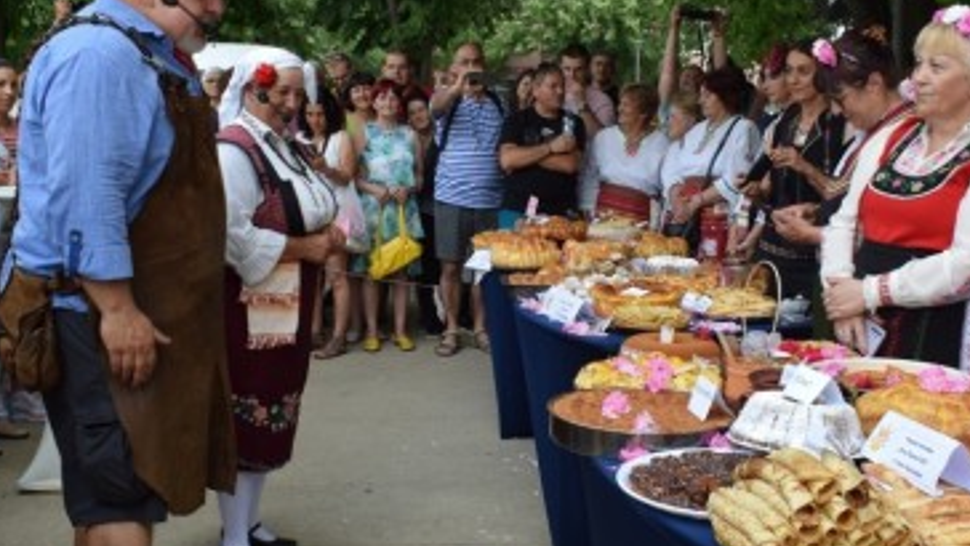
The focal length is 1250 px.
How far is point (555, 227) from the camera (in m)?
6.789
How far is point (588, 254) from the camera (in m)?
5.771
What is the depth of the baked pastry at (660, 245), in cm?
614.5
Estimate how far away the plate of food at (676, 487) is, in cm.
260.4
